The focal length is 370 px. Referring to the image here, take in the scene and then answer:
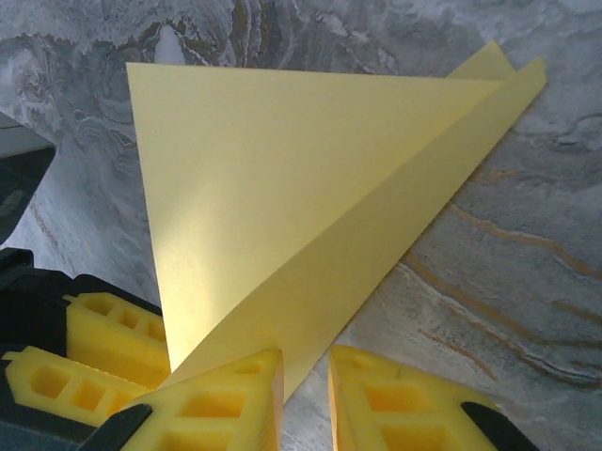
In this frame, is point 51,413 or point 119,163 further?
point 119,163

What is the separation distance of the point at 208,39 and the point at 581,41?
10.4 centimetres

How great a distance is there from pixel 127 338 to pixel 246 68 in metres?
0.107

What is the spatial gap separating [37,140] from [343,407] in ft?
0.386

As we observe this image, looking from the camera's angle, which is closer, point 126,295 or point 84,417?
point 84,417

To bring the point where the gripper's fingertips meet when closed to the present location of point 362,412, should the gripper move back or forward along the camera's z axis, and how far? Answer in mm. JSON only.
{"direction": "back", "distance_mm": 32}

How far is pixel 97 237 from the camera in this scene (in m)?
0.207

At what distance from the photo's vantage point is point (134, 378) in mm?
144

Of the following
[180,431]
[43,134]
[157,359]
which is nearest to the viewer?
[180,431]

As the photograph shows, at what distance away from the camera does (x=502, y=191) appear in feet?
0.236

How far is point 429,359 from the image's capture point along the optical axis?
3.42 inches

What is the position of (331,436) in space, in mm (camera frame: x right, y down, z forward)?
(9, 64, 111)

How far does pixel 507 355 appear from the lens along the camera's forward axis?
0.075 m

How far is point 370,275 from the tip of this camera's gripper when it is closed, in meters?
0.028

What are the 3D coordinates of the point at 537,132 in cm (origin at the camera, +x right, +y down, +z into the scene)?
(4.3, -1.7, 6.7)

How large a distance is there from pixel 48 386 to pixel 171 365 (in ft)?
0.136

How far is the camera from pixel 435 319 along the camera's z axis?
8.5 cm

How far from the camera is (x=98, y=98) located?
0.181 m

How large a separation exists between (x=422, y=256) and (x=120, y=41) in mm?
158

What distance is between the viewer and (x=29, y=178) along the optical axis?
0.390ft

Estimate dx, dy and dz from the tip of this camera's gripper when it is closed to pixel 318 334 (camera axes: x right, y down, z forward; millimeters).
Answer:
(4, -4, 13)

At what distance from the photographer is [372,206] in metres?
0.094

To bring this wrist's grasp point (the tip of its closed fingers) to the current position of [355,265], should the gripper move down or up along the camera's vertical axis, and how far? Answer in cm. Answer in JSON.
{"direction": "up", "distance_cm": 2.5}

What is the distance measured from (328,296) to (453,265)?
3.8 centimetres

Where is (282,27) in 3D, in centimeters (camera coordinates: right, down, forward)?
(-0.5, -5.5, 10.1)

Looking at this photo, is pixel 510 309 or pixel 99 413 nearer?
pixel 510 309

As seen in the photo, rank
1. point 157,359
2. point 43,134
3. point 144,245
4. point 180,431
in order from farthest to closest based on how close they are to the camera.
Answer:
point 43,134 > point 144,245 > point 157,359 > point 180,431
